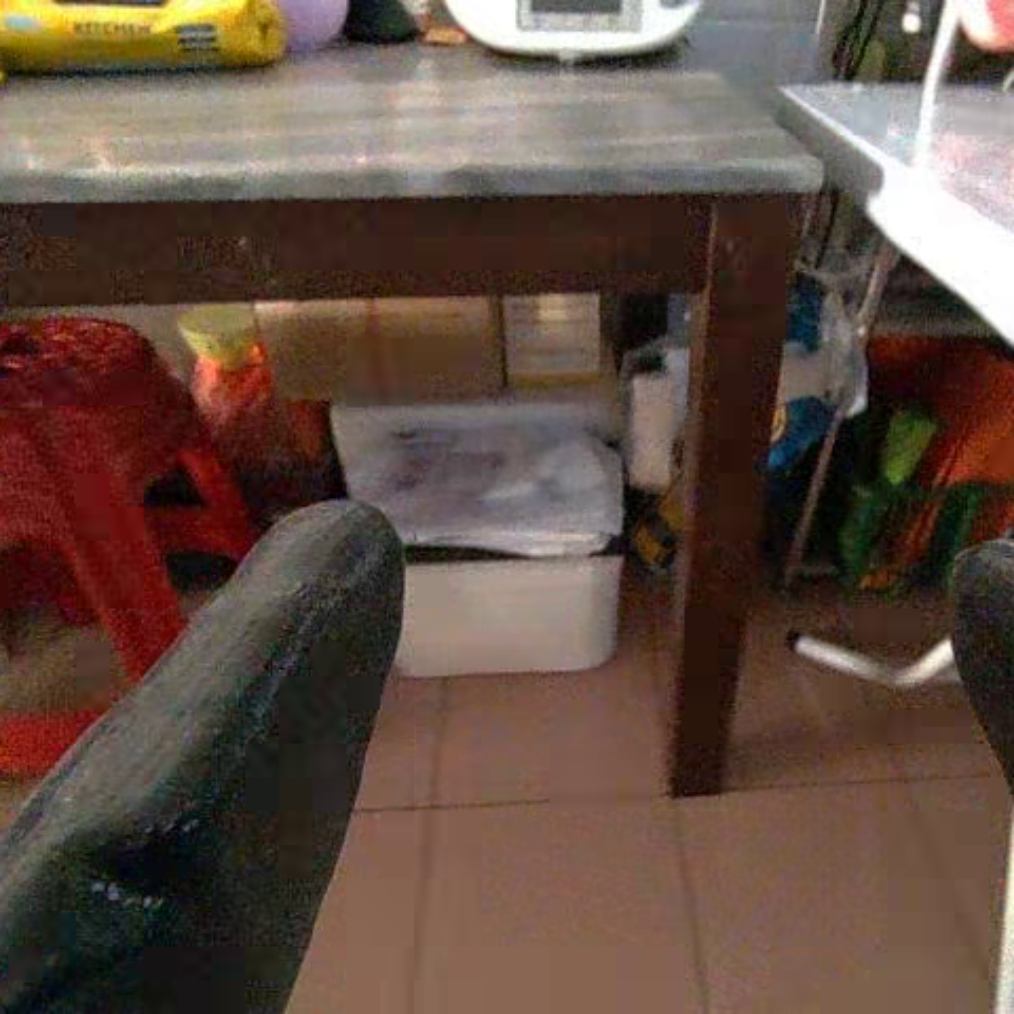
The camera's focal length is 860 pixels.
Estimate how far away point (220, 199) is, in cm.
52.1
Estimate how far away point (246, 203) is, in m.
0.549
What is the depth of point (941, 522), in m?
1.147
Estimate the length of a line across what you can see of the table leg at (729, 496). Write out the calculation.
True size ≈ 6.4 cm
Endpoints: (688, 491), (761, 500)
Size in the image = √((761 − 688)² + (500 − 491)²) = 74 px
